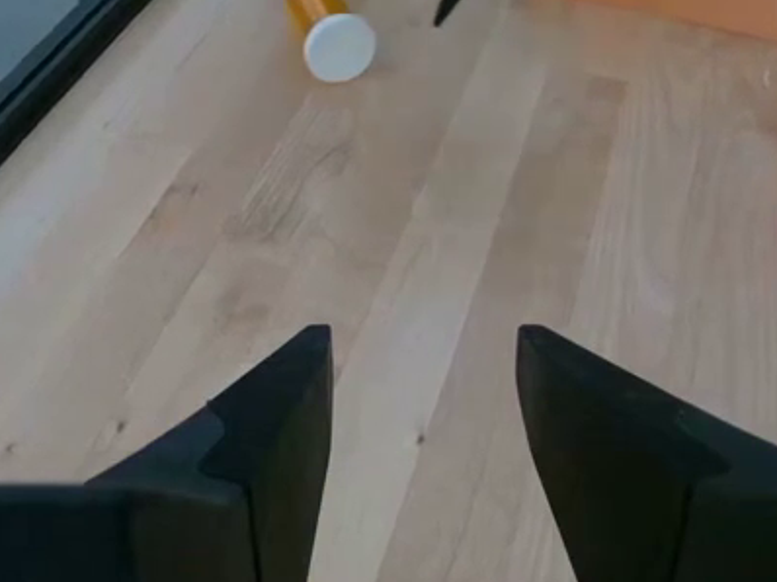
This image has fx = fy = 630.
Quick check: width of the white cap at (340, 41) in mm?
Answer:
It measures about 44 millimeters.
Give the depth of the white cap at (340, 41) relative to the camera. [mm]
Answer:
391 millimeters or so.
